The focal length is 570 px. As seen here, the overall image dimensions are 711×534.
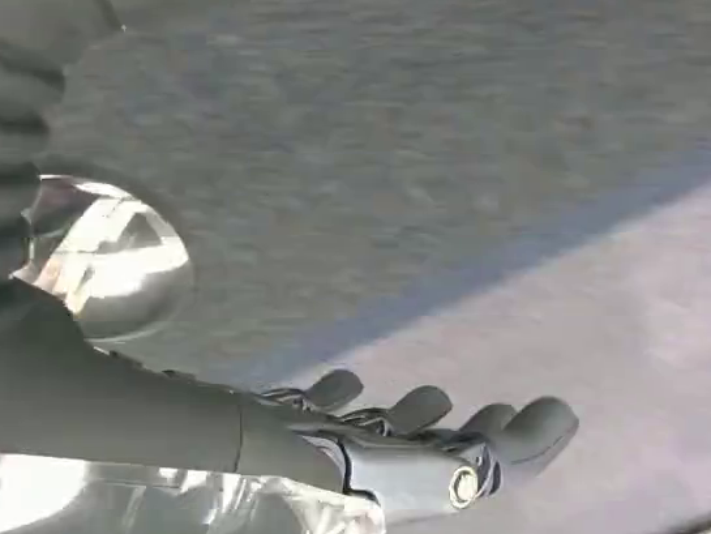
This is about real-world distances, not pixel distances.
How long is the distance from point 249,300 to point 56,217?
1.126ft

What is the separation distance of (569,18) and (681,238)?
0.527 metres

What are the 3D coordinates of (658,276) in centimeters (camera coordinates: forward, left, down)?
(115.4, -65.0, 1.9)

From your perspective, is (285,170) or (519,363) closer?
(285,170)

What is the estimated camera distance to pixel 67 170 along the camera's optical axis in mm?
926

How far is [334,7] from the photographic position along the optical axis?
2.761ft

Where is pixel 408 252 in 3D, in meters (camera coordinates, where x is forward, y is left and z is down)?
(1.067, -0.103, -0.027)

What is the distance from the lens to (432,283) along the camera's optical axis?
111.0 cm

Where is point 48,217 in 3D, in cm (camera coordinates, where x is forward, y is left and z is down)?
(95.6, 49.0, -7.9)

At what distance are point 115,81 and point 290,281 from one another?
0.431 meters

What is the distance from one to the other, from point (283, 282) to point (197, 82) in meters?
0.378

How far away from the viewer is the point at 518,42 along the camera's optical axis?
0.882m

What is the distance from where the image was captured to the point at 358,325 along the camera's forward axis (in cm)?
114.7

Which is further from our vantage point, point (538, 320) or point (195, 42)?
point (538, 320)

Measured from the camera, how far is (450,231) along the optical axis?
105.1 centimetres

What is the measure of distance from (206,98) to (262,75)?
94mm

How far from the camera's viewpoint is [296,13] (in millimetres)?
843

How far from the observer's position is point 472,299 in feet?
3.740

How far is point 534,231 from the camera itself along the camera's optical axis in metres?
1.065

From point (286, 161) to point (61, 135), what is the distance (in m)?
0.337

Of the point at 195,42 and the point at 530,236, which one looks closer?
the point at 195,42
